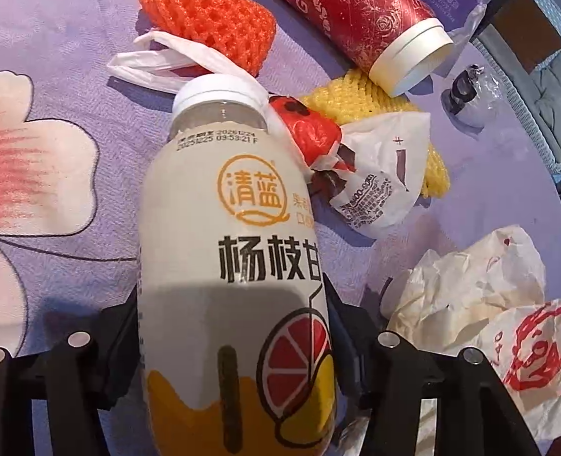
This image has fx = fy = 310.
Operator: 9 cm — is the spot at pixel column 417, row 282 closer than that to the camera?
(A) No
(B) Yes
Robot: (A) No
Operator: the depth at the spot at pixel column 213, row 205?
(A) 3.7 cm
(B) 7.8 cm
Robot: (B) 7.8 cm
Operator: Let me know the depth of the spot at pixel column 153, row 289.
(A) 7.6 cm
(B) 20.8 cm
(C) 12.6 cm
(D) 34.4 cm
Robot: (A) 7.6 cm
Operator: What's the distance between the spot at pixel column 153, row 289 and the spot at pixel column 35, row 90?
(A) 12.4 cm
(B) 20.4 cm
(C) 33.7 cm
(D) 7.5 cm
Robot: (A) 12.4 cm
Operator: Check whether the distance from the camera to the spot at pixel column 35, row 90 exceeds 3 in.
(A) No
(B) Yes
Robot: (B) Yes
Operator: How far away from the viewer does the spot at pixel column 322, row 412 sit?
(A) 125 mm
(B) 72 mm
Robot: (B) 72 mm
